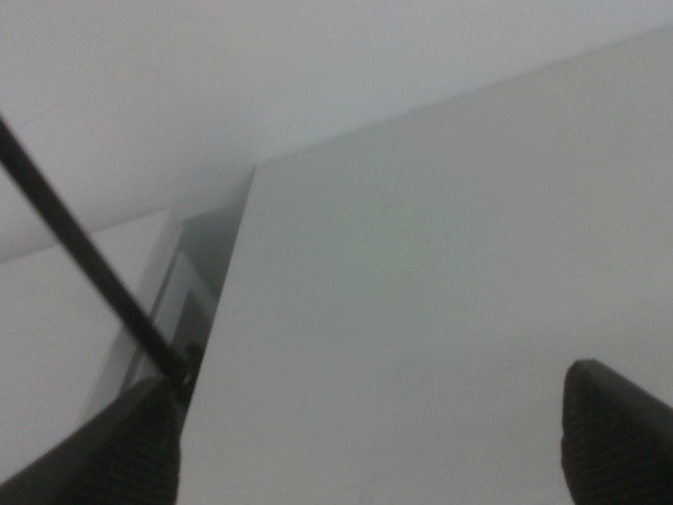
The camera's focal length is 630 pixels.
Looking through the camera, the surface at (583, 91) is about 0.55 m away.
The camera sees the surface at (564, 375) at a depth of 0.33 m.
Between the surface at (602, 37) and the surface at (264, 296), the greater distance from the camera belongs to the surface at (602, 37).
From where the picture was taken, the surface at (60, 274) is about 0.65 m away.
As the crow flies, the surface at (564, 375) to the surface at (583, 91) is 0.32 m.
The photo places the surface at (180, 285) at a depth of 0.64 m.
